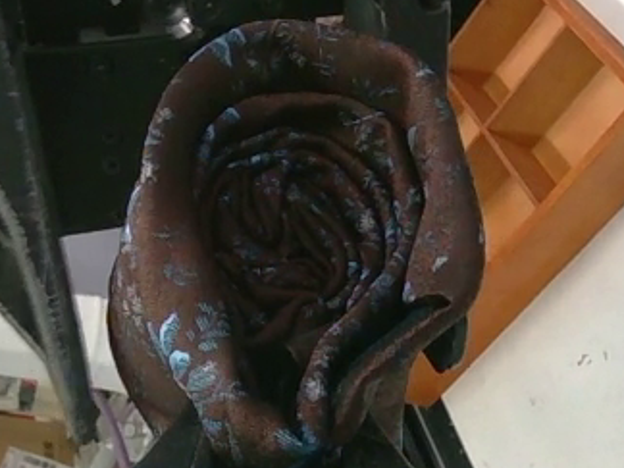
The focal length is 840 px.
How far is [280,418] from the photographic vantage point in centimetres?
11.3

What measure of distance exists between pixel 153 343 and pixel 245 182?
31mm

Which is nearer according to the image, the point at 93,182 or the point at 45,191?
the point at 45,191

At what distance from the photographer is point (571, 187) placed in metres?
0.488

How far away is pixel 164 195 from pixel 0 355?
421 mm

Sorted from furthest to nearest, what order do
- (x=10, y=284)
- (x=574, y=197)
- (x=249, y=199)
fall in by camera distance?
(x=574, y=197) → (x=10, y=284) → (x=249, y=199)

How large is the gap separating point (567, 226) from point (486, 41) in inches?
6.61

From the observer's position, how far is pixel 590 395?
489 millimetres

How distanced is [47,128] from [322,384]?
12.1 cm

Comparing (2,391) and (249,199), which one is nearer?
(249,199)

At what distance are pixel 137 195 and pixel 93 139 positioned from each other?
8.2cm

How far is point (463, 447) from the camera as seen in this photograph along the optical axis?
1.840ft

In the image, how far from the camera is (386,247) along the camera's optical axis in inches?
5.15

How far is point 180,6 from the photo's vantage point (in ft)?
0.673

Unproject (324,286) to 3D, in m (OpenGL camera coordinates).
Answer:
(0.002, -0.008, -0.130)

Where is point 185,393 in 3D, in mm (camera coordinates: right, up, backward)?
(-18, -23, -119)

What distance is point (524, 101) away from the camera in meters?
0.556

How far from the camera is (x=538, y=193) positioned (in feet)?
1.695

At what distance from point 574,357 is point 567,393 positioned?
0.075 ft

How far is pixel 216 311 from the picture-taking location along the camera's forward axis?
0.119m

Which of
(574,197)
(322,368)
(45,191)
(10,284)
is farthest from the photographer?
(574,197)

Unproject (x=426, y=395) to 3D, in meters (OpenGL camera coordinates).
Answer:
(0.081, -0.116, -0.590)

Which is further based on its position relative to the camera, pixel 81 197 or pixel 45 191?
pixel 81 197
